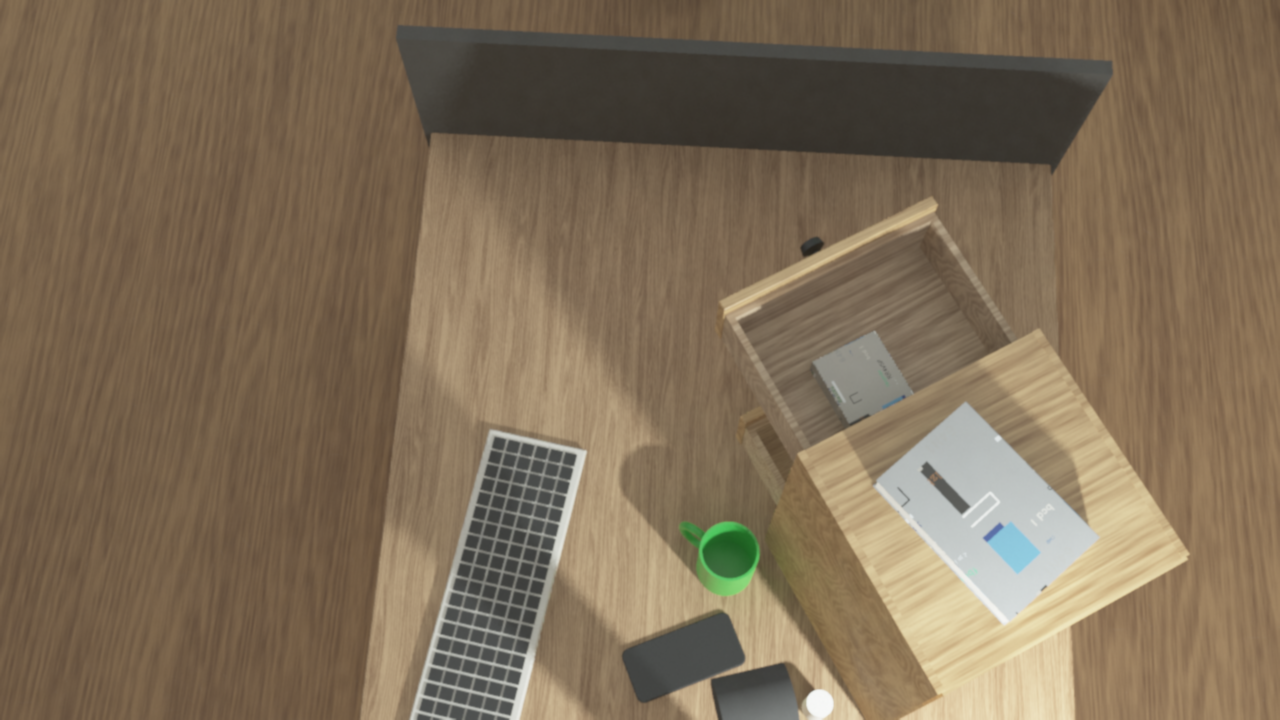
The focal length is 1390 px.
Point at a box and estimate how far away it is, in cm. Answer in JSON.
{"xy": [860, 379], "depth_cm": 150.7}
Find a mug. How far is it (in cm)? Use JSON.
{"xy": [723, 556], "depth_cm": 177.8}
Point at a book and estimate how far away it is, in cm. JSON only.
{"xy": [985, 512], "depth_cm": 136.3}
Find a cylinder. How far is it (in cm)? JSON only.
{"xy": [817, 705], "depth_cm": 166.4}
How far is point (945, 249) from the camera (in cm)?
152.3
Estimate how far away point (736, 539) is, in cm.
176.0
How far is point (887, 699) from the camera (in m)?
1.545
